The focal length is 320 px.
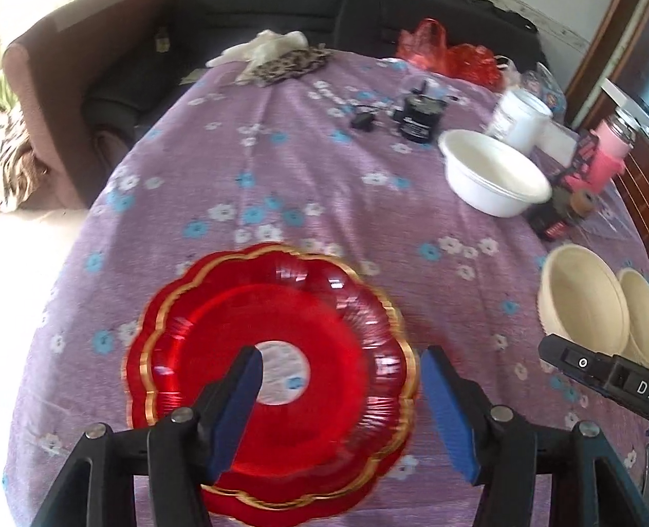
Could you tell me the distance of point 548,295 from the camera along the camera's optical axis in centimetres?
25.1

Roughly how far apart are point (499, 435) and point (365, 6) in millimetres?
1472

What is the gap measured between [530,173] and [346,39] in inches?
45.08

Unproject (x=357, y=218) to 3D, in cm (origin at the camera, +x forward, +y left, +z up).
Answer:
(32.5, -3.4, 4.7)

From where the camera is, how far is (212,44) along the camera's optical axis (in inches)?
44.19

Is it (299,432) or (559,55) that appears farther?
(559,55)

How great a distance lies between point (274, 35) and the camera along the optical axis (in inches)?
19.55

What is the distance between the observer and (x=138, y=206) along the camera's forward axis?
29.4 centimetres

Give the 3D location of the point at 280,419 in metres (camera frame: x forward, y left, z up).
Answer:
(0.176, 0.028, -0.096)

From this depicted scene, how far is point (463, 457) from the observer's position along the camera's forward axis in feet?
0.21

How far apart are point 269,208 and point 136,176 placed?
171mm

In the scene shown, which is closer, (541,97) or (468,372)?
(468,372)

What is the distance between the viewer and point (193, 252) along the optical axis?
0.28 m

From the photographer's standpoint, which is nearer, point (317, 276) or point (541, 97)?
point (317, 276)

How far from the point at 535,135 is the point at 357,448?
1.591 feet

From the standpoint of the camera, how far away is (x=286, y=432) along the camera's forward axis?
0.17m

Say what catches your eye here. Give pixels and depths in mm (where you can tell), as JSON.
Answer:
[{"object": "white bowl", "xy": [497, 173], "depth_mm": 382}, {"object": "red bag", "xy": [437, 48], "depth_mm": 862}, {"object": "dark sofa", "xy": [243, 35], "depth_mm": 1104}, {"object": "brown tape roll", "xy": [584, 202], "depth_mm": 274}, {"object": "pink bottle", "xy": [607, 153]}, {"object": "purple flowered tablecloth", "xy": [294, 168], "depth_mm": 354}]

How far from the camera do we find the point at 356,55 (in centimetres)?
55.8
